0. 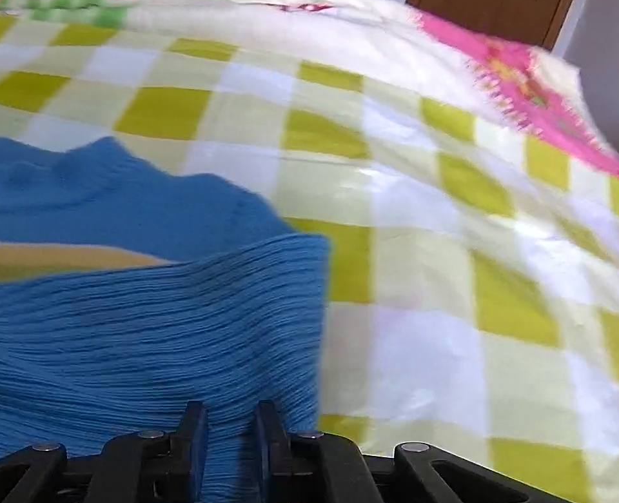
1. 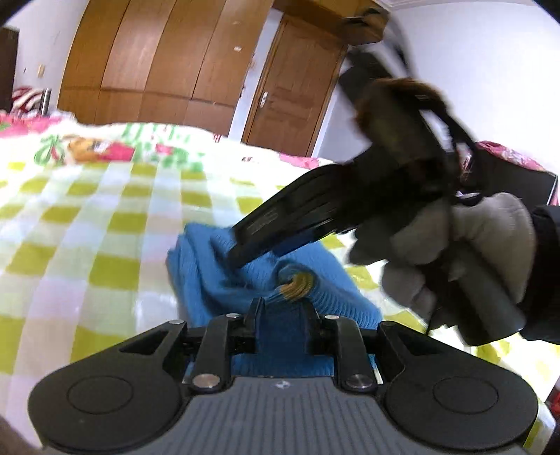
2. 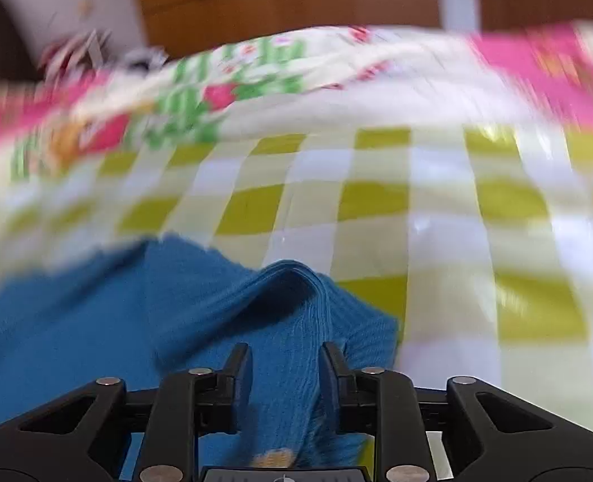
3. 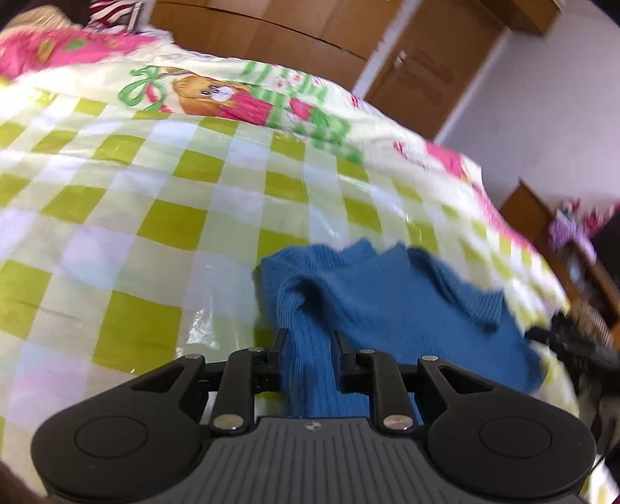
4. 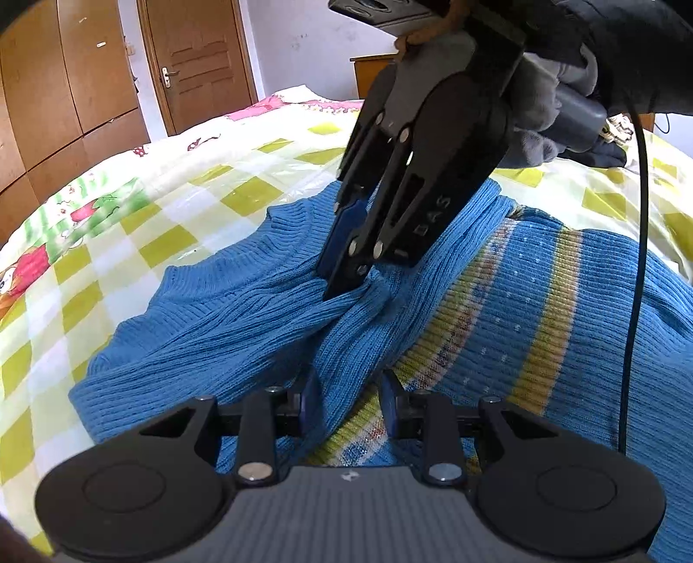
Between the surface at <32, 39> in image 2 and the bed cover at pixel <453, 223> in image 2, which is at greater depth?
the surface at <32, 39> in image 2

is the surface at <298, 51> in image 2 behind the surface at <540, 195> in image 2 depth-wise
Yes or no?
yes

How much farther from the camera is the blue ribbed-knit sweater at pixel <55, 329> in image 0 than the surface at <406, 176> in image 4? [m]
0.035 meters

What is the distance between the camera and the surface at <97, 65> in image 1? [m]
approximately 1.377 meters

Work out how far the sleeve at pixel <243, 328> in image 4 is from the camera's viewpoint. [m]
approximately 0.182 meters

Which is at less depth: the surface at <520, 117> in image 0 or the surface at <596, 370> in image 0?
the surface at <596, 370> in image 0

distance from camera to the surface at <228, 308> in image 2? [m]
approximately 0.203 meters

